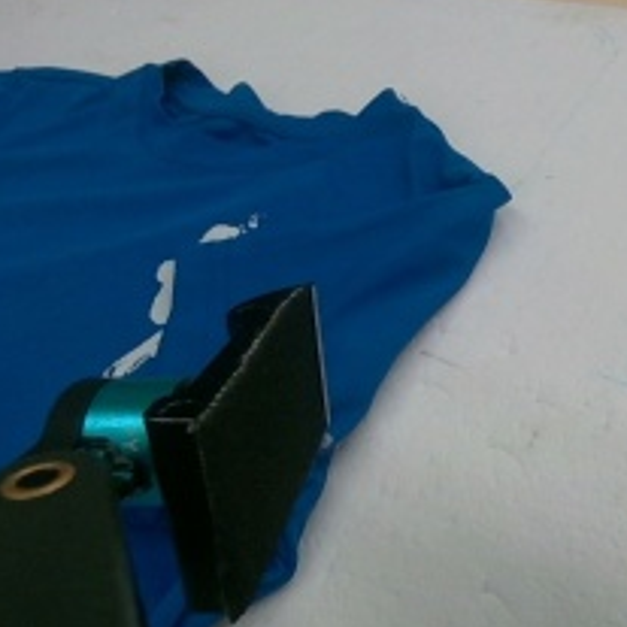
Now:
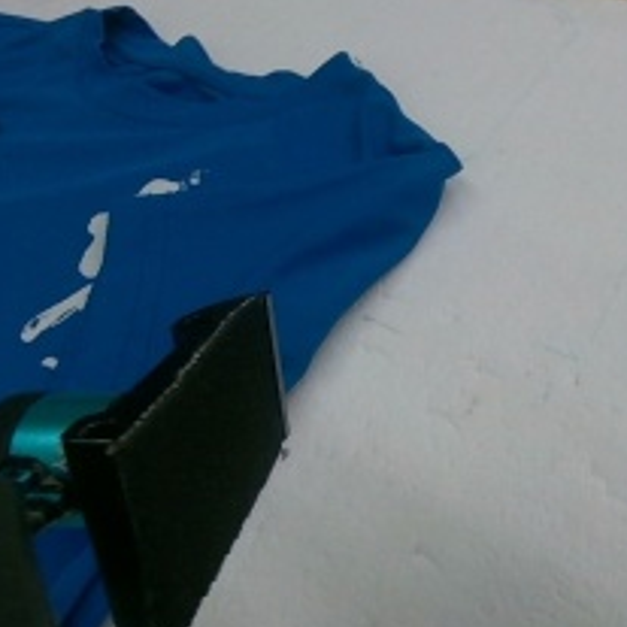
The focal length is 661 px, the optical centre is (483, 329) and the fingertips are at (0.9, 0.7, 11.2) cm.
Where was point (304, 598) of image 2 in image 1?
out of view
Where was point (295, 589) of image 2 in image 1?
out of view
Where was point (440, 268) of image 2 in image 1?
[494, 299]
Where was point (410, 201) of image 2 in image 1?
[460, 234]
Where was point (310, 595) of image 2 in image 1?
out of view
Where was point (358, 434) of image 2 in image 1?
[422, 471]
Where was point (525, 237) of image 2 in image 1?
[578, 264]
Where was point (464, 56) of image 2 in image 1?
[508, 83]
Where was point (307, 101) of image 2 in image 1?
[356, 140]
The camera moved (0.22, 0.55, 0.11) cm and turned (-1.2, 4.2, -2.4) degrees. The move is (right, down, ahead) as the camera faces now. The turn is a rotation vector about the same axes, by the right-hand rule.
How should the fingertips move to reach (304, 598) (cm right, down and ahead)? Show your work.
Same point in image 1: out of view, so can't triangulate
Estimated depth ≈ 14.4 cm
Right of the camera = (x − centre x) × depth ÷ focal length = (304 − 483) × 14.4 ÷ 661 = -3.9 cm
Down from the camera = (y − centre y) × depth ÷ focal length = (598 − 329) × 14.4 ÷ 661 = 5.9 cm
Offset = (right, down, depth) − fingertips = (-3.9, 5.9, 14.4) − (0.9, 0.7, 11.2) = (-4.8, 5.2, 3.2) cm
Is that point where the fingertips would close? no
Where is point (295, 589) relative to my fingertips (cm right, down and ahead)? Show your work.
Same point in image 1: out of view, so can't triangulate
Estimated depth ≈ 14.6 cm
Right of the camera = (x − centre x) × depth ÷ focal length = (295 − 483) × 14.6 ÷ 661 = -4.2 cm
Down from the camera = (y − centre y) × depth ÷ focal length = (589 − 329) × 14.6 ÷ 661 = 5.7 cm
Offset = (right, down, depth) − fingertips = (-4.2, 5.7, 14.6) − (0.9, 0.7, 11.2) = (-5.1, 5.0, 3.4) cm
Is that point where the fingertips would close? no
